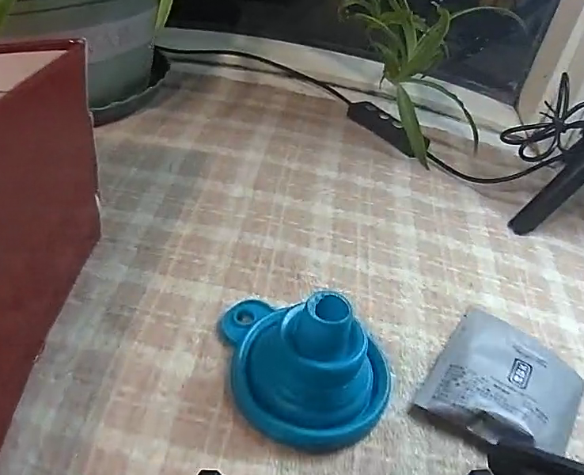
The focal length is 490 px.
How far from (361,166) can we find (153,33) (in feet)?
0.59

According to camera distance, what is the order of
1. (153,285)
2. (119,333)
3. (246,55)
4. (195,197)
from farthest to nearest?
1. (246,55)
2. (195,197)
3. (153,285)
4. (119,333)

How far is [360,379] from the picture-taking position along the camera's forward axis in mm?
170

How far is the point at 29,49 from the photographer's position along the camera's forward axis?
169 mm

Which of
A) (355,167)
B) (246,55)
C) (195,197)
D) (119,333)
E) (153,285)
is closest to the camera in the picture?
(119,333)

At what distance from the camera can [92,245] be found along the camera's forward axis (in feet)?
0.73

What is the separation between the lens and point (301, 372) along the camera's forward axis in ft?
0.52

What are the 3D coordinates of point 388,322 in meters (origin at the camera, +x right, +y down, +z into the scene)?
(0.044, 0.038, 0.214)

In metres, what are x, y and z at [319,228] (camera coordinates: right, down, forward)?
(0.014, -0.005, 0.260)

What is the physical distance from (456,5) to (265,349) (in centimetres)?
34.5

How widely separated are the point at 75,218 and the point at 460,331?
0.18m

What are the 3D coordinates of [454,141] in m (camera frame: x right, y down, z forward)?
(0.129, -0.083, 0.379)

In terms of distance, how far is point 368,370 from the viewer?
177mm

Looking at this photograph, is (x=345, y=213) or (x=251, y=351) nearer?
(x=251, y=351)

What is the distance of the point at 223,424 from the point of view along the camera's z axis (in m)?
0.17

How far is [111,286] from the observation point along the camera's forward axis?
0.687 feet

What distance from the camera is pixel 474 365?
0.623 ft

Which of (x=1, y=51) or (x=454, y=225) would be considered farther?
(x=454, y=225)

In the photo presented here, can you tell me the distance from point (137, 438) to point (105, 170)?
0.573 feet

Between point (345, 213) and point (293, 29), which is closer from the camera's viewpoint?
point (345, 213)

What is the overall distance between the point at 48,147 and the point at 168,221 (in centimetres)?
9.4

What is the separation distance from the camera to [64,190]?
18.1 centimetres

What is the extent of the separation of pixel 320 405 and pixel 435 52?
264 millimetres
